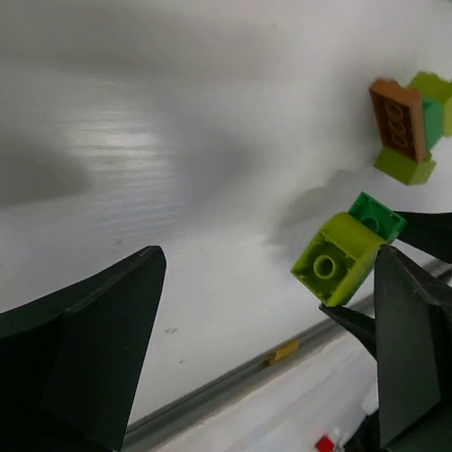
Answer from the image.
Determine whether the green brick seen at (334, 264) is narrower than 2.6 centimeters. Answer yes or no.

No

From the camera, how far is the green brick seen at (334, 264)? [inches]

9 inches

